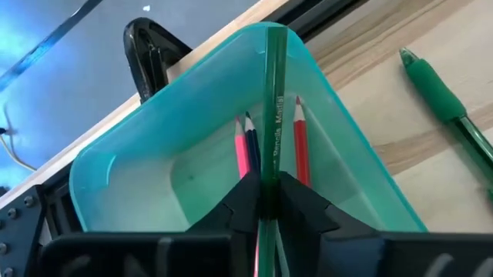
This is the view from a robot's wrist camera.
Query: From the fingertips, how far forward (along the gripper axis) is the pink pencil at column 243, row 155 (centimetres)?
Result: That'd be 5 cm.
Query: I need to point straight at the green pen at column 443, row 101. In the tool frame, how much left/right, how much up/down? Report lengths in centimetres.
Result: Move 9 cm to the right and 3 cm up.
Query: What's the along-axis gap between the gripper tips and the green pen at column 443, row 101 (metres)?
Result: It's 0.03 m.
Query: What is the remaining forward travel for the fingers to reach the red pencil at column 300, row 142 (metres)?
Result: The red pencil at column 300, row 142 is 0.05 m ahead.
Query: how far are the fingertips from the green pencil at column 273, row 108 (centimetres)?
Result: About 4 cm.
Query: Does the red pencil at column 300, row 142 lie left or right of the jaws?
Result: Right.
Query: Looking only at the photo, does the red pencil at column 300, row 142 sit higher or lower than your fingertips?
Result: In the photo, the red pencil at column 300, row 142 appears higher than the fingertips.
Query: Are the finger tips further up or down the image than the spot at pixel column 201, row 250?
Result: In the image, the finger tips appear further up.
